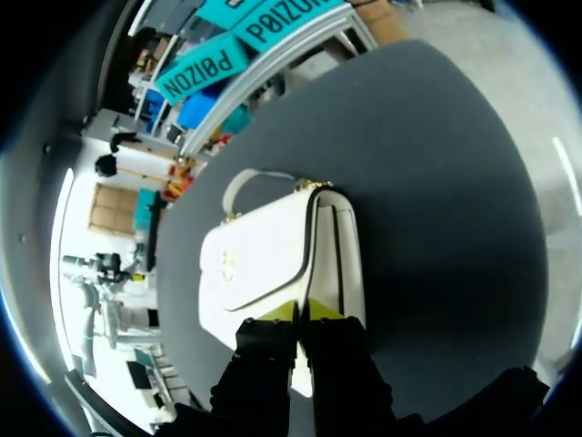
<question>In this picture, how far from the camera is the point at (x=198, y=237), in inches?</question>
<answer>15.2in</answer>
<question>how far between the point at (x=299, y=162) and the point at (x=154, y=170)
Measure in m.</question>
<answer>3.934m</answer>
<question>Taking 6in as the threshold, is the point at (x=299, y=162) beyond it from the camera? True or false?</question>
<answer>True</answer>
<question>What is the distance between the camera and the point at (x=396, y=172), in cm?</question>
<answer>14.4cm</answer>
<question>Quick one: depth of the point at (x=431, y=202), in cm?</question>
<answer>12.1cm</answer>
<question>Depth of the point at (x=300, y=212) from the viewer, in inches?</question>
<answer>5.2in</answer>
